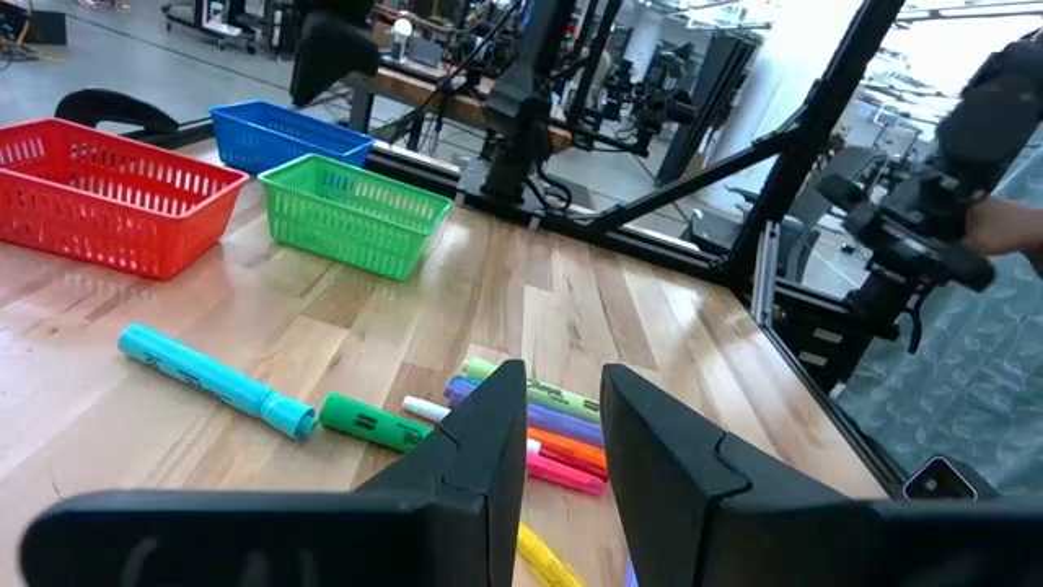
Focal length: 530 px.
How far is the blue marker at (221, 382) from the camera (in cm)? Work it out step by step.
True size ≈ 12.5 cm
Edge pixels: (123, 333), (314, 428)
Size in the image = sqrt((314 - 123)^2 + (428 - 333)^2) = 213 px
Depth = focal length * true size / size in the image = 530 * 12.5 / 213 = 31.1 cm
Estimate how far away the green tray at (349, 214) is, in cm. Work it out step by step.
True size ≈ 14.5 cm
Edge pixels: (264, 187), (428, 240)
Size in the image = sqrt((428 - 264)^2 + (240 - 187)^2) = 172 px
Depth = focal length * true size / size in the image = 530 * 14.5 / 172 = 44.7 cm
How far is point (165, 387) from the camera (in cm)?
30.0
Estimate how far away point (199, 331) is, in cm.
34.6
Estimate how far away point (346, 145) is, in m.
0.653
